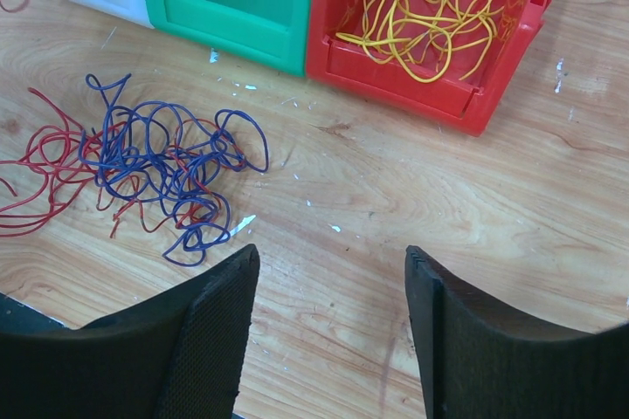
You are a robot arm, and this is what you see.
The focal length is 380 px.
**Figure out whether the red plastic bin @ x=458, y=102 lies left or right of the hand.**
right

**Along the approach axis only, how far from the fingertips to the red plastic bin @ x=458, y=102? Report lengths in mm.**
around 110 mm

